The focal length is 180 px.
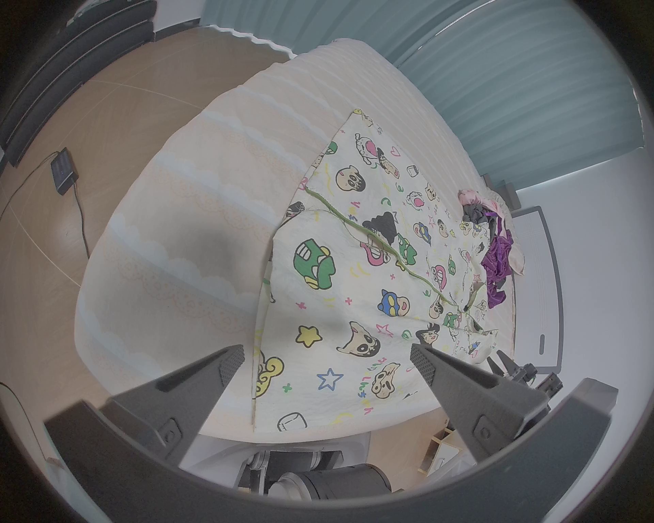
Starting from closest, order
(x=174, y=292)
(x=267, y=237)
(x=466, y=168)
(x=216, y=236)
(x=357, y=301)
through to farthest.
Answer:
(x=174, y=292) < (x=216, y=236) < (x=267, y=237) < (x=357, y=301) < (x=466, y=168)

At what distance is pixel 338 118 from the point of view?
0.24 m

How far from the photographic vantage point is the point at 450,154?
0.58 metres

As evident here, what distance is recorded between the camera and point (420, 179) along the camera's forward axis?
320 mm

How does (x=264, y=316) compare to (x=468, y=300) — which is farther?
(x=468, y=300)

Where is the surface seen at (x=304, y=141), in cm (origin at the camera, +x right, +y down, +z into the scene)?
(-2.8, -14.8, 19.3)

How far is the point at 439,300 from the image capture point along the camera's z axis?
0.26m

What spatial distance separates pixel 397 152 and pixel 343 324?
328 mm

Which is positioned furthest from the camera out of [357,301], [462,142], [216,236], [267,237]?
[462,142]

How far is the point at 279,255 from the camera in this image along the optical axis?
0.14m

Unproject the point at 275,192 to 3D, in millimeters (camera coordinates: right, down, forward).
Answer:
(-49, -67, 162)

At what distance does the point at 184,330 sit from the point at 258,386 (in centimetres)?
7.1

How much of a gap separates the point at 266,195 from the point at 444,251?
13.32 inches

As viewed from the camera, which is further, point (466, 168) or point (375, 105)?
point (466, 168)

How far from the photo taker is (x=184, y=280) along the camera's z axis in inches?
4.28

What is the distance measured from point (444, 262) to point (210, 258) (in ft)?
1.21

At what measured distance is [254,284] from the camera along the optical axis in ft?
0.44

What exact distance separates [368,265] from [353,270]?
0.02 metres

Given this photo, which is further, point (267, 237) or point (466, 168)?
point (466, 168)

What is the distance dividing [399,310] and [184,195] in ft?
0.83

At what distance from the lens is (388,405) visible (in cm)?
18.1

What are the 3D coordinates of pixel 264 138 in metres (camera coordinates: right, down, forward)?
(-0.070, -0.138, 0.166)

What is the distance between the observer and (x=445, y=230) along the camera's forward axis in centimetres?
34.5
